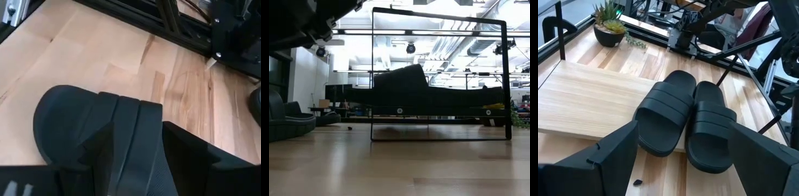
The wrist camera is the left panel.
From the end effector fingertips to the slide at <128, 126> it is 45 mm.
